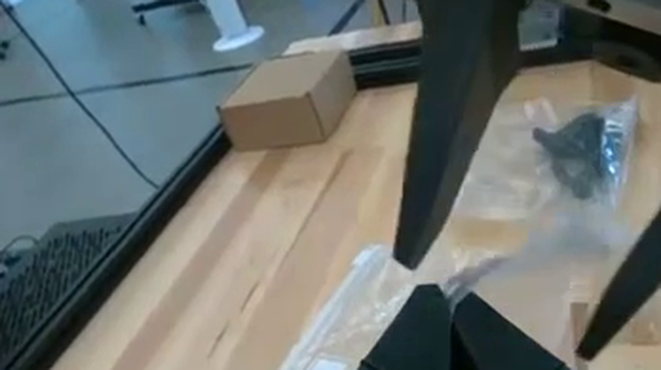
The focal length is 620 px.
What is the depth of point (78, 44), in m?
4.301
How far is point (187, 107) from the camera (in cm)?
283.3
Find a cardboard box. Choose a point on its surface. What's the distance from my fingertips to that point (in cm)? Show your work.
Where the fingertips would meet: at (449, 318), depth ≈ 11.0 cm
Cardboard box: at (283, 111), depth ≈ 58.5 cm
Forward = object depth − fingertip depth = 58.5 − 11.0 = 47.5 cm
Right of the fingertips ≈ -11.3 cm
Down from the fingertips ≈ -11.4 cm
Total distance = √(forward² + right² + down²) = √(47.5² + (-11.3)² + (-11.4)²) = 50.1 cm
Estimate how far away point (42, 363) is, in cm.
42.8
